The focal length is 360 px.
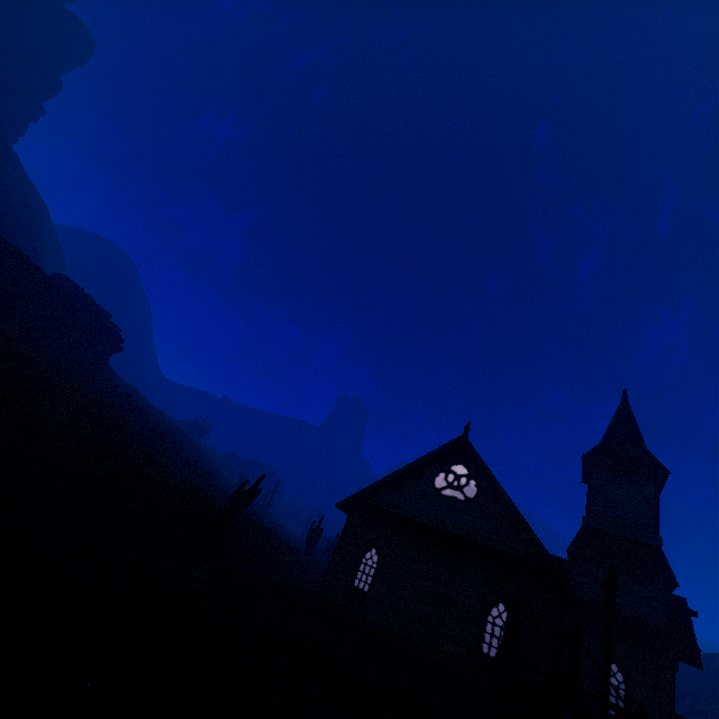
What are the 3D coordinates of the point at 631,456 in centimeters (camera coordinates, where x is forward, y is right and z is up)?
(2114, 1602, -571)

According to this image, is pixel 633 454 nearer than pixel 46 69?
Yes

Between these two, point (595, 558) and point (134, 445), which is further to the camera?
point (134, 445)

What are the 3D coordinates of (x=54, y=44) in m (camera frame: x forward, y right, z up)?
(55.16, -46.80, 48.35)

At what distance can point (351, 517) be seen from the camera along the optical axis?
19.2 meters

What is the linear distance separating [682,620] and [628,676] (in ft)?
12.3

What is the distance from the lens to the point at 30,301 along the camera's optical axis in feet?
92.5

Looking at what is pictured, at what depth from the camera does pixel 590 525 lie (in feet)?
65.0

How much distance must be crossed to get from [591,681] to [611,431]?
13.3 m

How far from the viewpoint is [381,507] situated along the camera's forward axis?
18812 millimetres

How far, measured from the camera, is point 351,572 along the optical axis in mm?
17422

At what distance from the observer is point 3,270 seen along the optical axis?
90.0 ft

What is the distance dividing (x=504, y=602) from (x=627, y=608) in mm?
7826

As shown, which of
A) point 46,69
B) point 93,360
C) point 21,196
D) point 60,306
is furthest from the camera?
point 46,69

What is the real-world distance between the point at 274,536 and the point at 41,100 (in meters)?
73.7

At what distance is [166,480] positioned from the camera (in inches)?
698

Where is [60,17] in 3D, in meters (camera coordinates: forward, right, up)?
(56.00, -46.64, 53.29)

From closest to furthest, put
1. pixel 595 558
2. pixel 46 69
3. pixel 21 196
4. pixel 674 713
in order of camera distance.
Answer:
pixel 674 713 < pixel 595 558 < pixel 21 196 < pixel 46 69

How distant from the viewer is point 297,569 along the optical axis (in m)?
24.5

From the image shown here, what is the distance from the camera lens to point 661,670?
15453 mm

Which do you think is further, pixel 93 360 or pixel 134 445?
pixel 93 360

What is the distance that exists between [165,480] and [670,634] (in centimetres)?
2413

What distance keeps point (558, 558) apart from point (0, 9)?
9145 cm
